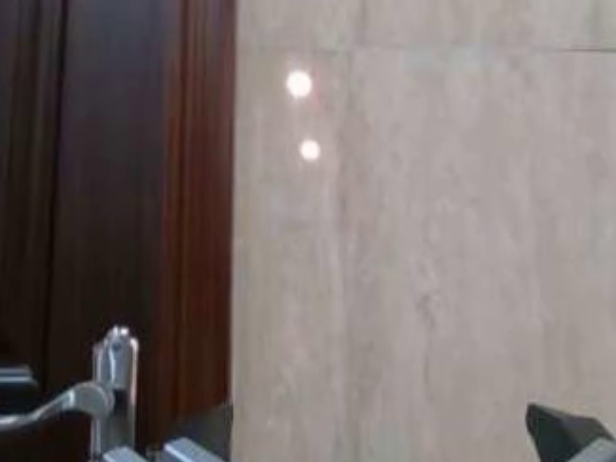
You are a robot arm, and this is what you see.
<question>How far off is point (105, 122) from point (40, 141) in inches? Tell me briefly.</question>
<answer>Around 2.4 inches, point to point.</answer>
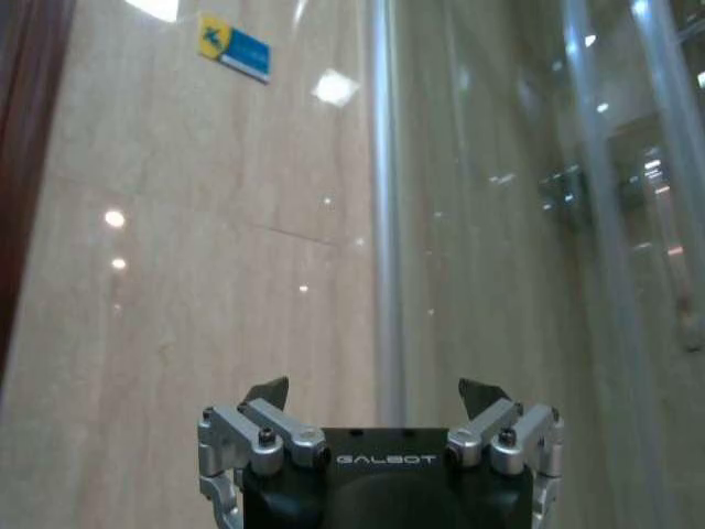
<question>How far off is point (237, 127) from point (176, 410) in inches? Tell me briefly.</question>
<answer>Around 14.1 inches, point to point.</answer>
